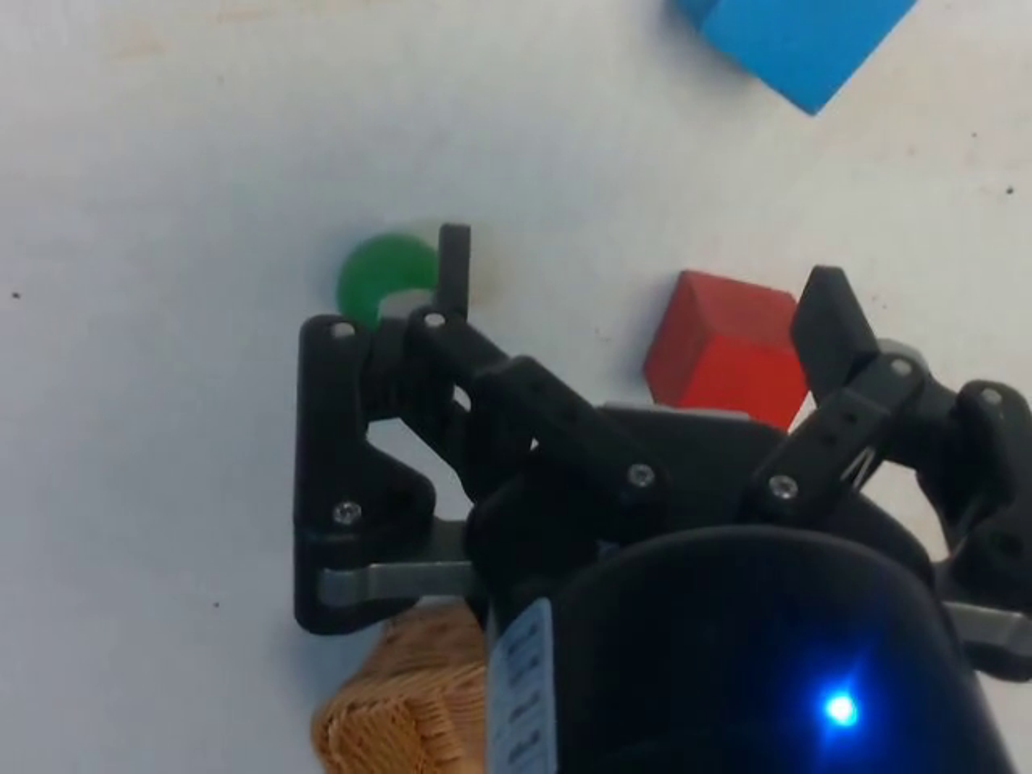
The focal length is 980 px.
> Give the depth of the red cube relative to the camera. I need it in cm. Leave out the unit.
35.9
